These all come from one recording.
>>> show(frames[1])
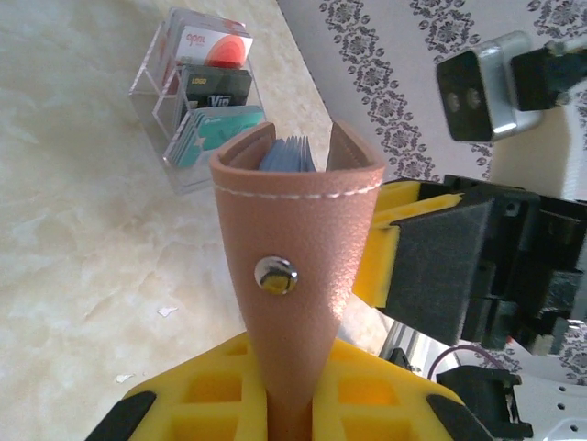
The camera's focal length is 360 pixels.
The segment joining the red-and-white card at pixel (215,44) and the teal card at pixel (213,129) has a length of 2.7 inches.
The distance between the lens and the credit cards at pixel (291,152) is 3.2 inches.
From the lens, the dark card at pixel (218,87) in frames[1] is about 12.2 inches away.
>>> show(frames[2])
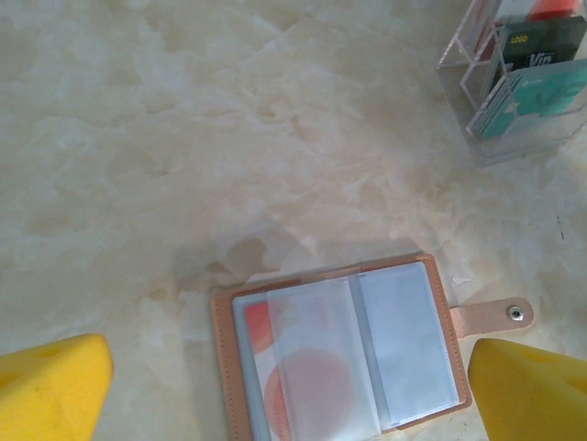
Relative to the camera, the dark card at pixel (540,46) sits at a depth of 10.7 inches.
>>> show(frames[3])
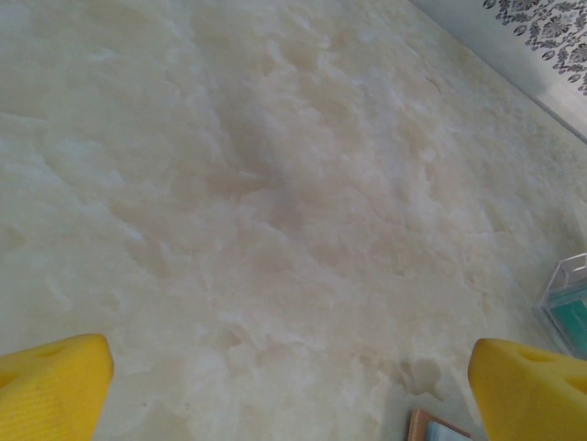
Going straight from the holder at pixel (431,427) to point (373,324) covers 3.0 inches.
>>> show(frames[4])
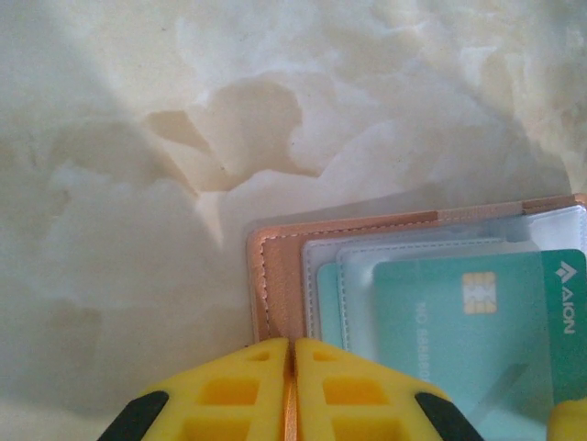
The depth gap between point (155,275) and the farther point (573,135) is 3.1 inches.
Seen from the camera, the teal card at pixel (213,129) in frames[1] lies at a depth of 11.9 inches.
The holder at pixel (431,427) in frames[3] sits 9.5 inches from the camera.
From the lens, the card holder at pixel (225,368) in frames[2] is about 8.2 inches away.
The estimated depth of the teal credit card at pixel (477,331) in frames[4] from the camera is 3.9 inches.
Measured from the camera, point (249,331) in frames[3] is 8.4 inches away.
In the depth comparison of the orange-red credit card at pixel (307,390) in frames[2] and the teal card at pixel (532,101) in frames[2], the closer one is the orange-red credit card.
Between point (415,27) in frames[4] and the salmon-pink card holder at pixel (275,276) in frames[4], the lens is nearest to the salmon-pink card holder at pixel (275,276) in frames[4].
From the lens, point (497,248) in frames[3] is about 14.0 inches away.
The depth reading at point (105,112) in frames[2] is 9.1 inches.
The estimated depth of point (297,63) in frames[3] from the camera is 12.1 inches.
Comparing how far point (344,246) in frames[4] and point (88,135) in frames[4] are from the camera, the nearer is point (88,135) in frames[4].
